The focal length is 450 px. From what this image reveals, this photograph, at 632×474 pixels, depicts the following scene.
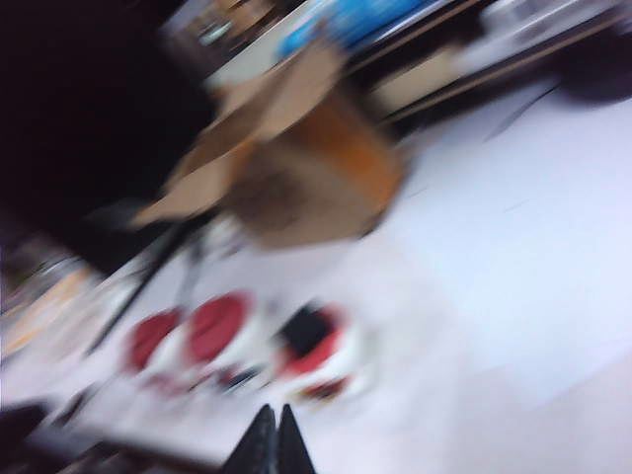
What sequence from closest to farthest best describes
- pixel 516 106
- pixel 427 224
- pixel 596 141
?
pixel 596 141, pixel 427 224, pixel 516 106

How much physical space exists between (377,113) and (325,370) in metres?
0.31

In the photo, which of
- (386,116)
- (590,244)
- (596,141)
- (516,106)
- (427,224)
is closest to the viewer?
(590,244)

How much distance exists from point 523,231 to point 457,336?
8.6 centimetres

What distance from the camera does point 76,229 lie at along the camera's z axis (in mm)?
694

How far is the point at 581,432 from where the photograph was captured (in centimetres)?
19.3

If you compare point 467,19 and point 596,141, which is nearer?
point 596,141

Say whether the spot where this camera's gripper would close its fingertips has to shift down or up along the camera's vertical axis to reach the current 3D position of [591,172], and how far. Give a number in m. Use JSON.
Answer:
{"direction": "up", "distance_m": 0.079}

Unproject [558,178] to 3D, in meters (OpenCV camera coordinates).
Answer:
(0.165, -0.040, 0.314)

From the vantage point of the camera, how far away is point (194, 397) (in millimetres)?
405

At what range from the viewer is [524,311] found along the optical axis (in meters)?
0.25

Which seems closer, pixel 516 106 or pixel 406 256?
pixel 406 256

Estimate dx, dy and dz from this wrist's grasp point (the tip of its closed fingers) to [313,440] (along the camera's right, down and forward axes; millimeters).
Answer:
(4, 92, 187)

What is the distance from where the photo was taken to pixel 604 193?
279 millimetres

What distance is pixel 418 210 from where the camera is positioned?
393 millimetres

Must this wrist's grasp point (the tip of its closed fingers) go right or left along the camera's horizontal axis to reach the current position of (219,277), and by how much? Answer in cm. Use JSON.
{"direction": "left", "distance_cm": 11.8}

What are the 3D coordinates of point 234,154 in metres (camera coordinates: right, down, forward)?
(-0.070, -0.065, 0.359)

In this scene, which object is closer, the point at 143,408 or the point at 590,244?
the point at 590,244

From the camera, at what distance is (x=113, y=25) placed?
0.56 meters

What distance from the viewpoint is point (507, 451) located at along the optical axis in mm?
207

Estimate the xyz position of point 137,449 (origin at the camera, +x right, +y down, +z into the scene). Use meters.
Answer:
(-0.166, 0.193, 0.407)

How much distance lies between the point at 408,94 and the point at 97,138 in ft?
1.42

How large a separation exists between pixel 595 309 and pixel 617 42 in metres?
0.25

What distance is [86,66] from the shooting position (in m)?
0.57

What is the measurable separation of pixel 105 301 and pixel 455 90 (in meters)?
0.68

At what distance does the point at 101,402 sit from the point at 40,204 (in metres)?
0.32

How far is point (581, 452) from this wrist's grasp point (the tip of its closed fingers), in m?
0.16
